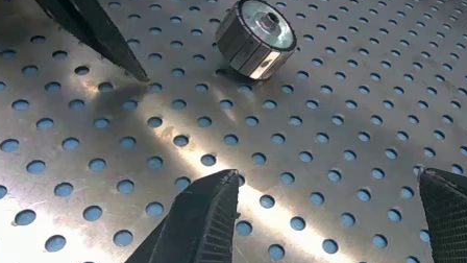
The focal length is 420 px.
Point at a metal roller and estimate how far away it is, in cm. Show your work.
Pixel: (255, 37)
Endpoints: (228, 12), (280, 65)
Span in the image = √((280 - 228)² + (65 - 12)²) = 74 px
True span ≈ 3.8 cm
Depth = focal length × true span / span in the image = 420 × 3.8 / 74 = 21.6 cm
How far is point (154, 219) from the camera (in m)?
0.163
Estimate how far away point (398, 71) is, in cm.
26.5
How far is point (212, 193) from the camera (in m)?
0.085
